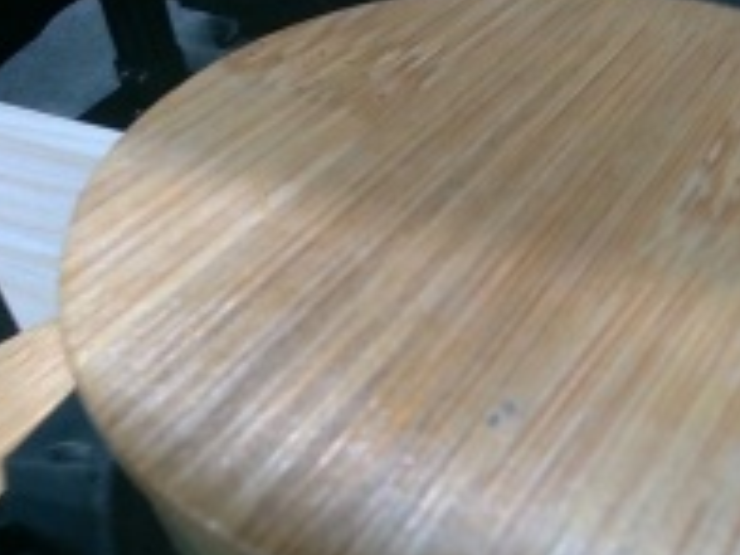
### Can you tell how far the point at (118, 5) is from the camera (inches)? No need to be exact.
57 inches

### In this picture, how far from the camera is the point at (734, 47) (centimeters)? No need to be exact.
6 centimeters

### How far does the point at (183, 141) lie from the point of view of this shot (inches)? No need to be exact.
2 inches

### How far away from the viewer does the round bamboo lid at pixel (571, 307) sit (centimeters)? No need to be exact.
4 centimeters

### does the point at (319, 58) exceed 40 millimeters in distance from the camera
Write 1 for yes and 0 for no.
1

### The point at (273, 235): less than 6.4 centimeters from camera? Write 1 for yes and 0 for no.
1

